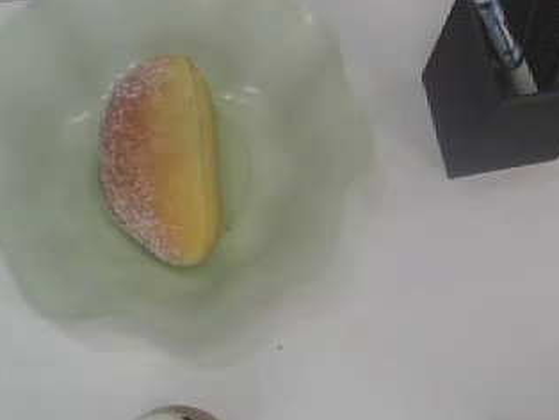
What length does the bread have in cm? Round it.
11 cm
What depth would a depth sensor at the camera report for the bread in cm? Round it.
45 cm
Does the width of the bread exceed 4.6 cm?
yes
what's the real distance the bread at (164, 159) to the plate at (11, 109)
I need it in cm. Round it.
10 cm
